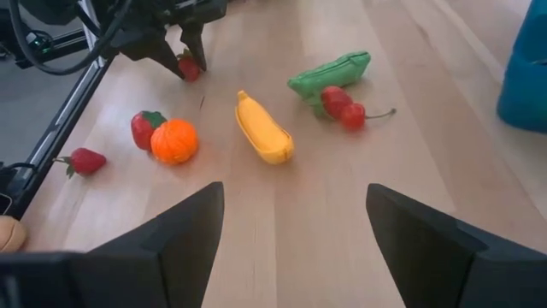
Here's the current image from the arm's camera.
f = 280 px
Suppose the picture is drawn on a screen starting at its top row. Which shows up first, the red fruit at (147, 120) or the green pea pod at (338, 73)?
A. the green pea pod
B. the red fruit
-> A.
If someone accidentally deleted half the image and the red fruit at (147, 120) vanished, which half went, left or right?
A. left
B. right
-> A.
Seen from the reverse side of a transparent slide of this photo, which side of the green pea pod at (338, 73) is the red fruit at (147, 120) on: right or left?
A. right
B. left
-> A.
